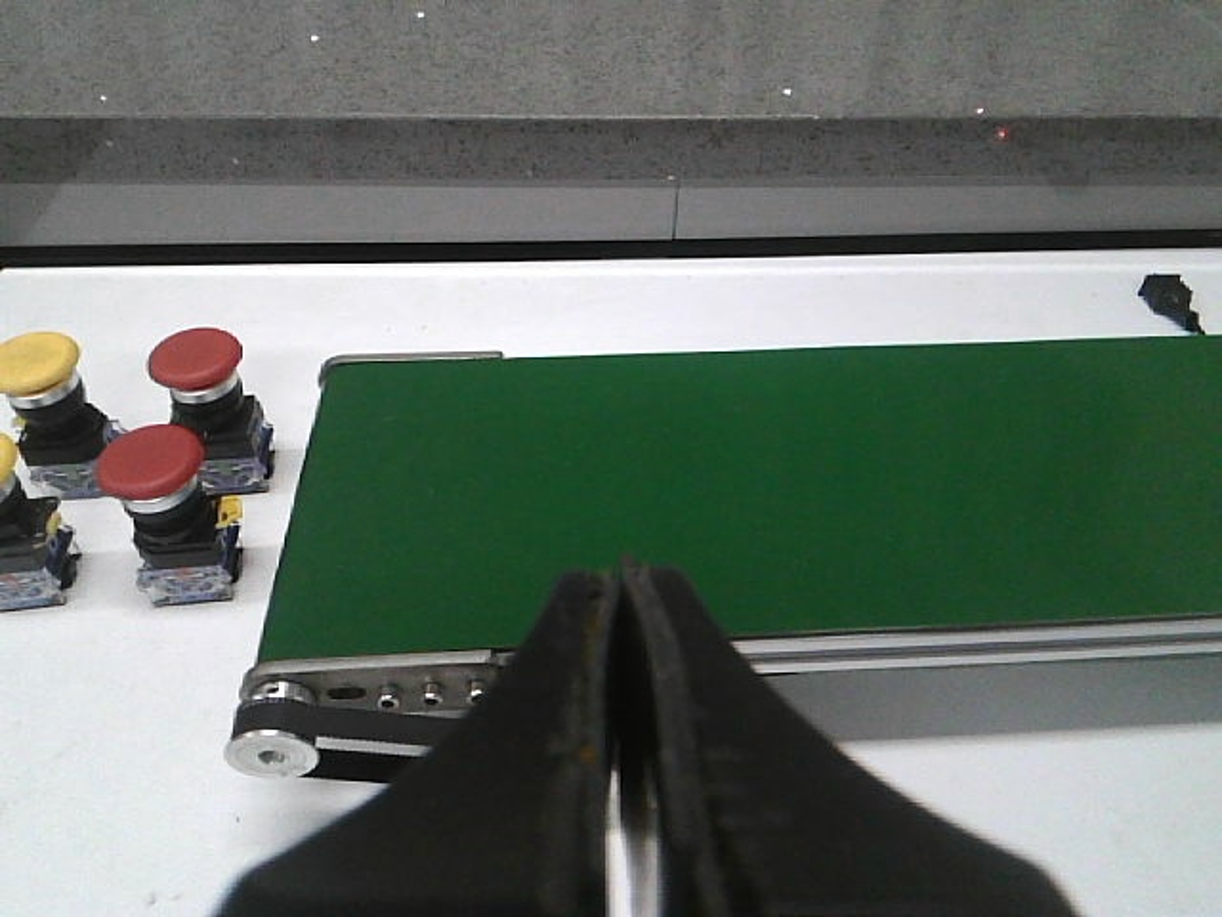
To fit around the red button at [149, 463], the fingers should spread 3.7 cm.
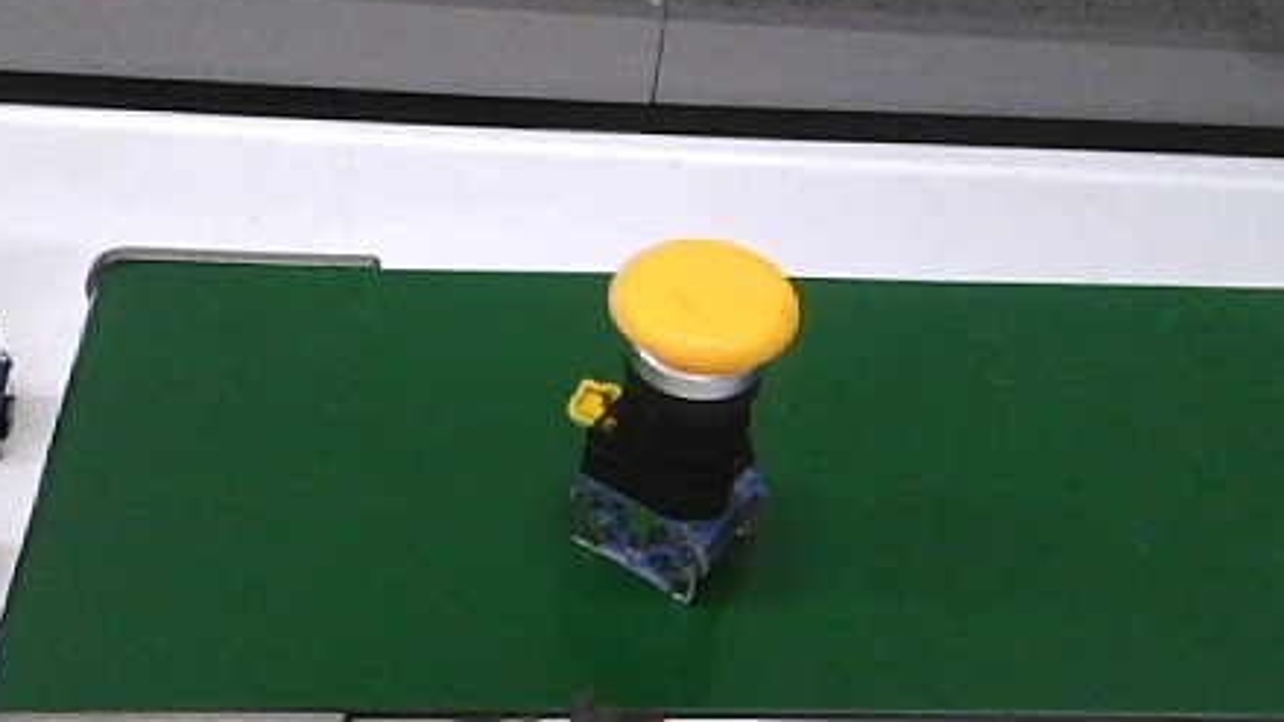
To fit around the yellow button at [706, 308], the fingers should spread 3.7 cm.
